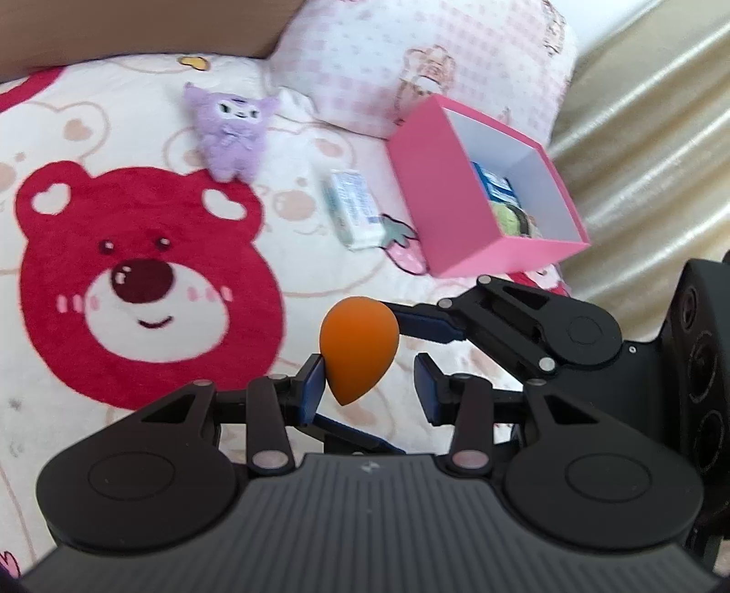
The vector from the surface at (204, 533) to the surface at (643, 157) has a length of 39.2 inches.
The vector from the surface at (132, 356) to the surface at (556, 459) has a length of 9.9 inches.
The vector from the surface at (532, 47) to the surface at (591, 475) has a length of 26.7 inches.
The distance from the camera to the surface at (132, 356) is 7.8 inches.
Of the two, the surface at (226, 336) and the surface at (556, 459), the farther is the surface at (226, 336).
